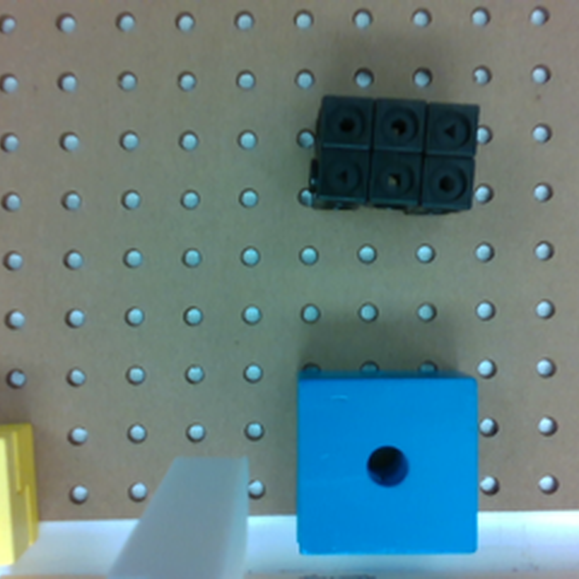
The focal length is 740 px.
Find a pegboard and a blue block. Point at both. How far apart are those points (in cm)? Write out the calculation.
Pegboard: pixel (104, 165), depth ≈ 31.7 cm
Blue block: pixel (387, 440), depth ≈ 28.8 cm
Gap in the image plane ≈ 16.2 cm
Depth gap = 31.7 - 28.8 = 2.9 cm
Total distance = sqrt(gap in the image plane^2 + depth gap^2) = sqrt(16.2^2 + 2.9^2) = 16.5 cm
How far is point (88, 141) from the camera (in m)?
0.317
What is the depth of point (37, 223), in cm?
31.7
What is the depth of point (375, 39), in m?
0.318
